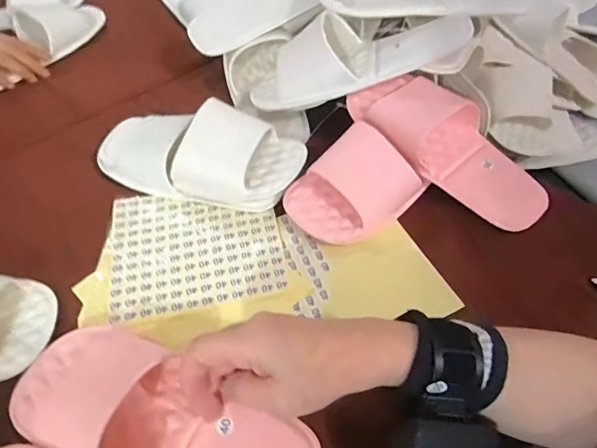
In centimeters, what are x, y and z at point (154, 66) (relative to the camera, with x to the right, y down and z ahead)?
(-20.6, -22.4, 65.5)

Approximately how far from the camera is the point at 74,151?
57.0 cm

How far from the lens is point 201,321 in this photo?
0.404 meters

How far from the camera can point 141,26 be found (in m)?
0.722

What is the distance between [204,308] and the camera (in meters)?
0.414

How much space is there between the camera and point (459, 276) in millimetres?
442

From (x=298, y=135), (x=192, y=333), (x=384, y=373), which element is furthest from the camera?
(x=298, y=135)

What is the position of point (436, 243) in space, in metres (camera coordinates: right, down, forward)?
(0.137, 0.020, 0.457)

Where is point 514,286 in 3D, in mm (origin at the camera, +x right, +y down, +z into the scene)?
(203, 59, 430)

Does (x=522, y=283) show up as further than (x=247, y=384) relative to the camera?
Yes

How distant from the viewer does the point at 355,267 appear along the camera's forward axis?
1.427 ft

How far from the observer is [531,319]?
0.414 metres

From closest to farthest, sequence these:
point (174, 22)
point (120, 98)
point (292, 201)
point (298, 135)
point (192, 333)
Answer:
1. point (192, 333)
2. point (292, 201)
3. point (298, 135)
4. point (120, 98)
5. point (174, 22)

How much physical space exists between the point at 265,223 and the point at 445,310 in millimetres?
194

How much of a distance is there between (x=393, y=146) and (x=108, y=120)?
0.377 meters

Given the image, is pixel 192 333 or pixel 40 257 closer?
pixel 192 333

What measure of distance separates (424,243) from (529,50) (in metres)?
0.437

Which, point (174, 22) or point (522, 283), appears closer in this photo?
point (522, 283)

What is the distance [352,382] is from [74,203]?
15.57 inches

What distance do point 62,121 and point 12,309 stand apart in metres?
0.294

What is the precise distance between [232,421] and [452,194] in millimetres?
305

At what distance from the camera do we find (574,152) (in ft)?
2.022

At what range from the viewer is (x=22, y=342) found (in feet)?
1.269
